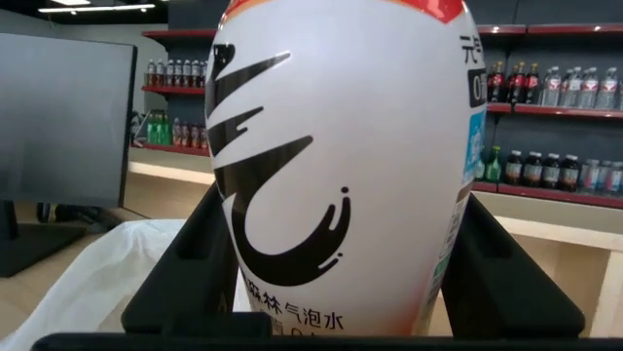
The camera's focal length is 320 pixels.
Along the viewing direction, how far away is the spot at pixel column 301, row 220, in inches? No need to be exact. The depth is 3 in.
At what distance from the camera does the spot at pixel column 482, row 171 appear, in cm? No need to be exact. About 163 cm from the camera.
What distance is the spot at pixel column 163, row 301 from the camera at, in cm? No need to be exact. Approximately 7 cm.
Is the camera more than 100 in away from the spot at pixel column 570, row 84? nope
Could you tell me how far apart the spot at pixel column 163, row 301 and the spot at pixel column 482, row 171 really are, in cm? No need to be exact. Roughly 181 cm in a straight line.
